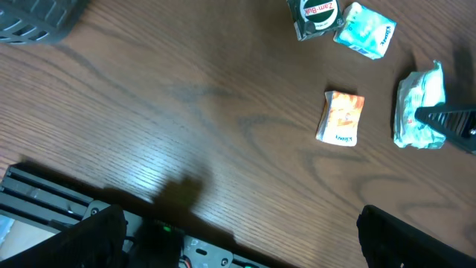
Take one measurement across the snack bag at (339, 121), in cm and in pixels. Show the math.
Real size ≈ 7.1 cm
Endpoints: (335, 143), (345, 94)
Size in the image = √((345 - 335)² + (143 - 94)²) = 50 px
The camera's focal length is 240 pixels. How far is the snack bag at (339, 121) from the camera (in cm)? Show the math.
Distance from the camera = focal length · real size / size in the image = 240 · 7.1 / 50 = 34.1 cm
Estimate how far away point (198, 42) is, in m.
0.329
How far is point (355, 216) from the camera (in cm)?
39.0
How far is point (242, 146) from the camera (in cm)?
35.0
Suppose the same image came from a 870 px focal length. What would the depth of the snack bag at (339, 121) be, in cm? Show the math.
Distance from the camera = focal length · real size / size in the image = 870 · 7.1 / 50 = 123.5 cm
